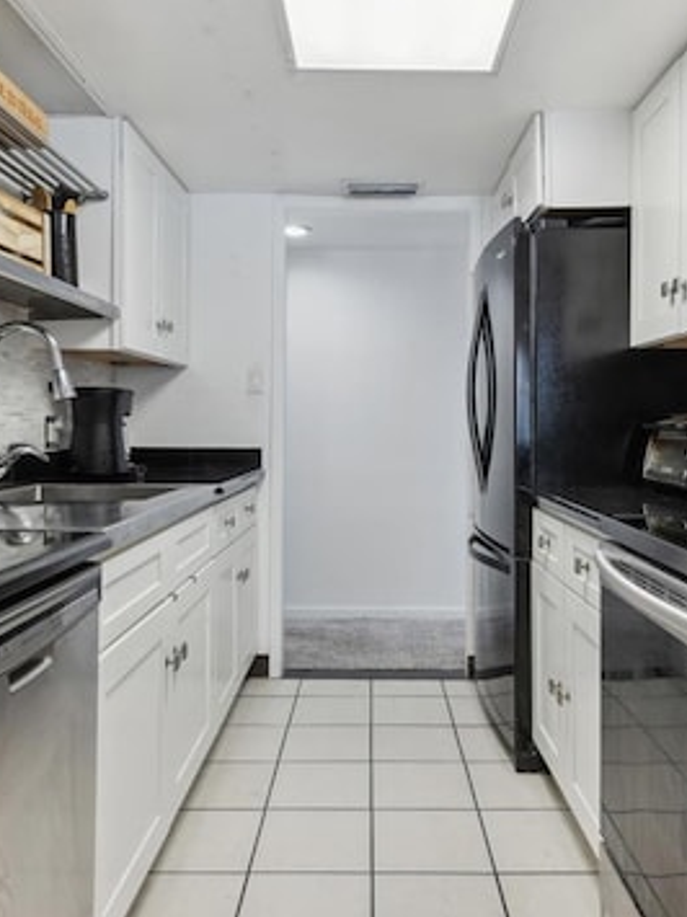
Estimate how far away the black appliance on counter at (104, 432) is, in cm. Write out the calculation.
Endpoints: (100, 386), (100, 478)
Physical span ~ 32.3 cm
Span in pixels = 478 - 386 = 92 px
Focal length ~ 700 px
Depth = focal length * physical span / span in pixels = 700 * 32.3 / 92 = 245.8 cm
